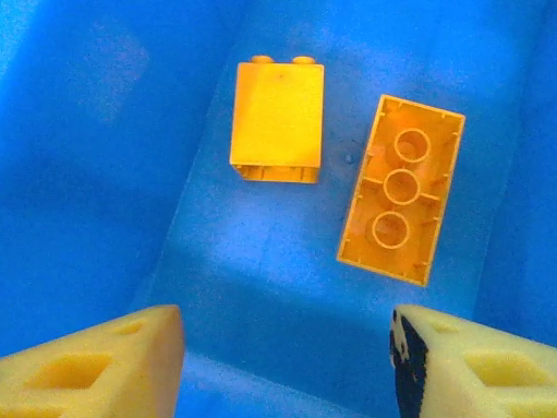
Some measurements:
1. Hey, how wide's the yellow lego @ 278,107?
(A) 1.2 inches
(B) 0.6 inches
A
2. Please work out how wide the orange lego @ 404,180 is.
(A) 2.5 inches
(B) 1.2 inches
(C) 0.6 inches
B
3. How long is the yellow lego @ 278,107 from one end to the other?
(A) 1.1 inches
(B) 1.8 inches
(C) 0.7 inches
B
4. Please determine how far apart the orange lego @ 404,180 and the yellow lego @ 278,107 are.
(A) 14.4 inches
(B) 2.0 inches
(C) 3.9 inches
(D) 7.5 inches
B
